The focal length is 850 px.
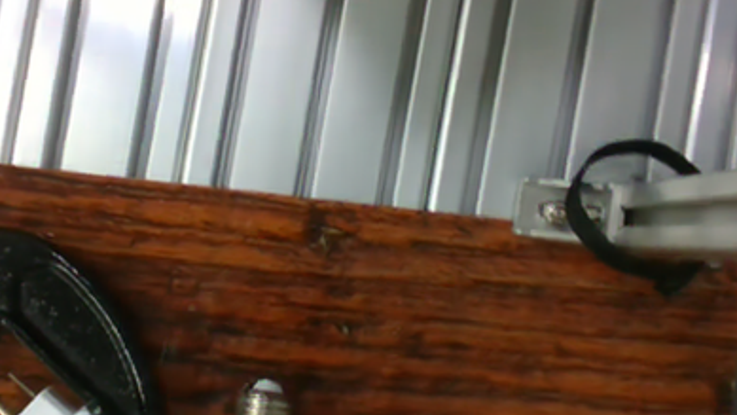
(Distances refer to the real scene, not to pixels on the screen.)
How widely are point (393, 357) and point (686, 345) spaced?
143 millimetres

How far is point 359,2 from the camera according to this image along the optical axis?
415 mm

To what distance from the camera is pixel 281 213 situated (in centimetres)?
40.5

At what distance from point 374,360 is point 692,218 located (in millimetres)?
156

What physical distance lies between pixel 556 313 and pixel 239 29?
204 millimetres

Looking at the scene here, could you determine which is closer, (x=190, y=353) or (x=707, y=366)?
(x=190, y=353)

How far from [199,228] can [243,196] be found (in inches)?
1.01

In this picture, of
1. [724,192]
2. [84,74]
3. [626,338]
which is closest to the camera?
[724,192]

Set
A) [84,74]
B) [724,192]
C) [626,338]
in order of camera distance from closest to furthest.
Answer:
[724,192]
[84,74]
[626,338]

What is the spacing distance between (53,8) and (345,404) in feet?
0.763

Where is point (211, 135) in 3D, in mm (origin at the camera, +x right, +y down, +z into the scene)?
(-75, -34, 403)

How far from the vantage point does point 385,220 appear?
0.412 metres

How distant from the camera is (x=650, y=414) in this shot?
42.7 centimetres

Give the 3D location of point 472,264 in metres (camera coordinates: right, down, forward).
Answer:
(0.050, 0.027, 0.417)

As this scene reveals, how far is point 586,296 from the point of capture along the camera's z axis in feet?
1.391

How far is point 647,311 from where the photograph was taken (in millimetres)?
428

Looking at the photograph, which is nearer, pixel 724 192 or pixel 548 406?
pixel 724 192

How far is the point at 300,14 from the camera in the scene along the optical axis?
41.1 cm

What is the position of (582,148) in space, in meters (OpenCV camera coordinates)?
(0.103, -0.028, 0.428)

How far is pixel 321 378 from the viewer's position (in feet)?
1.328

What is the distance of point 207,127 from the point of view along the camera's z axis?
403mm

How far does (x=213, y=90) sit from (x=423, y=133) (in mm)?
103

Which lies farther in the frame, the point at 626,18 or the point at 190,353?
the point at 626,18
